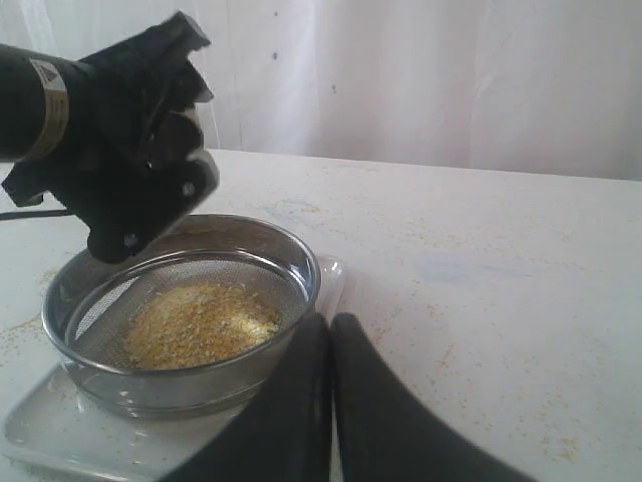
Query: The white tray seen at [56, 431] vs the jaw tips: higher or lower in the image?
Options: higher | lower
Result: lower
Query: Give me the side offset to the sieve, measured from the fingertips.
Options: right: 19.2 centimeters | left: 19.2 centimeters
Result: left: 19.2 centimeters
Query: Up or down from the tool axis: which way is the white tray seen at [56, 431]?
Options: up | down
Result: down
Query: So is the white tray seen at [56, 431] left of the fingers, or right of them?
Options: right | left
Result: left
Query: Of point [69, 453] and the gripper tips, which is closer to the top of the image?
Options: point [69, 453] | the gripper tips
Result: the gripper tips
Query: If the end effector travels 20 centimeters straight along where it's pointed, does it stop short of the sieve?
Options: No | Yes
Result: Yes
